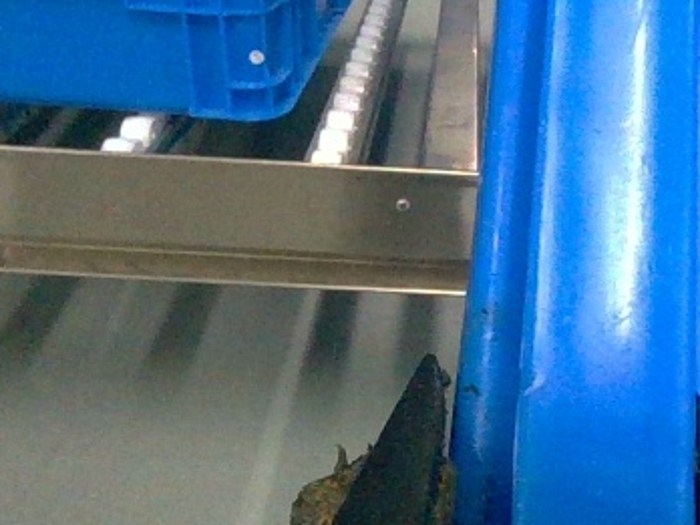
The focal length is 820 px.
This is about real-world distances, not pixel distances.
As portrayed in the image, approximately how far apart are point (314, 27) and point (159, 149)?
0.589ft

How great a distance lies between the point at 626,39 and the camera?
0.262ft

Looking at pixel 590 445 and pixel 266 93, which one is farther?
pixel 266 93

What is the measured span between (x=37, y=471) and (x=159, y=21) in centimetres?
45.3

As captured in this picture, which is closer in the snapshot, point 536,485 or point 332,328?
point 536,485

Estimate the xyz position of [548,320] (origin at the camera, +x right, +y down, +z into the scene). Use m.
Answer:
(0.018, 0.005, 0.073)

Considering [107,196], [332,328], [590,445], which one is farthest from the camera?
[332,328]

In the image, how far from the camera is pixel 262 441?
2.671 feet

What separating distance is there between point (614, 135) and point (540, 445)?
0.031 metres

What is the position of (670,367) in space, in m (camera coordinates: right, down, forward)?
(0.028, 0.009, 0.069)

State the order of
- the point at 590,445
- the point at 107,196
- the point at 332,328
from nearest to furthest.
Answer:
the point at 590,445 → the point at 107,196 → the point at 332,328

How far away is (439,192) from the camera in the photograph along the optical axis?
572mm

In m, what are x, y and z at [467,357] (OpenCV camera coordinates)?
(0.013, 0.010, 0.089)

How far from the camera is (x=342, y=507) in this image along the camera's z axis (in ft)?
0.253

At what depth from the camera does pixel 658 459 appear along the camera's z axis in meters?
0.067

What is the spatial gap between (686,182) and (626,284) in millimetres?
13

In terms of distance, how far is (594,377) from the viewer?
0.070 meters

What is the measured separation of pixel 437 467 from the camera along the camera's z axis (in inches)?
3.57

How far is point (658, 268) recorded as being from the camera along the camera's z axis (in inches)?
2.87

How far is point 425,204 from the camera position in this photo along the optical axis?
0.579m

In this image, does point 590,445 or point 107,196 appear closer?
point 590,445

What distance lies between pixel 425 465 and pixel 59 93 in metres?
0.648

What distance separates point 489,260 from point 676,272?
0.024 meters
